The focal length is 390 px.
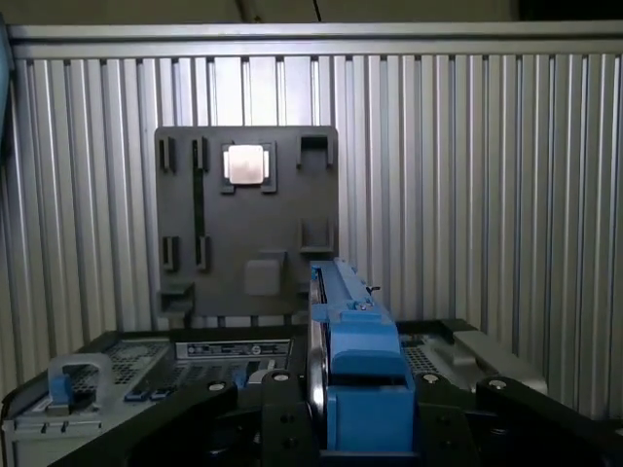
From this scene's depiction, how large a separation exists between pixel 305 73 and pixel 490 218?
27.5cm

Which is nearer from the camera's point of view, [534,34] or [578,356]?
[534,34]

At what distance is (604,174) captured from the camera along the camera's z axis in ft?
1.51

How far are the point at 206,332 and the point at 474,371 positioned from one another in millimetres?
283

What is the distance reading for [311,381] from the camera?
11.0 cm

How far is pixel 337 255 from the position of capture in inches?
17.59

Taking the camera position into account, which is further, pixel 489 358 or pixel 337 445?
pixel 489 358

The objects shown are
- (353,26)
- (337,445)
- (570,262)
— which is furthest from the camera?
(570,262)

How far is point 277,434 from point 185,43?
459 millimetres

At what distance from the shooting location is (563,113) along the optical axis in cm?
45.2

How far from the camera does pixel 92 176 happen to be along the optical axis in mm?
438

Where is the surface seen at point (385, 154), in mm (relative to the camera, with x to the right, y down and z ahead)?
(86, -98, 450)

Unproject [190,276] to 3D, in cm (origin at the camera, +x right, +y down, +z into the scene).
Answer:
(-14.0, 4.4, 44.3)

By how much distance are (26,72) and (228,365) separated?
39.6 centimetres

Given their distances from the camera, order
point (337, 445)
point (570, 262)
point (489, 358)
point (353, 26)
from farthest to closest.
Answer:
1. point (570, 262)
2. point (353, 26)
3. point (489, 358)
4. point (337, 445)

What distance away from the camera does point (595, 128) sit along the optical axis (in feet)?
1.49

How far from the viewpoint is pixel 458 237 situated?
0.46 meters

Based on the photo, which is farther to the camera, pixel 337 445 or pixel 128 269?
pixel 128 269

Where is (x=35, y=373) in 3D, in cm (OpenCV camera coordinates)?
(-32.7, 15.9, 44.9)

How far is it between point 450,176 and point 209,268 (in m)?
0.30

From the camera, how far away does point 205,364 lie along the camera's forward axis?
425mm

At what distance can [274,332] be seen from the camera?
442mm

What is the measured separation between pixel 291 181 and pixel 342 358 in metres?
0.35
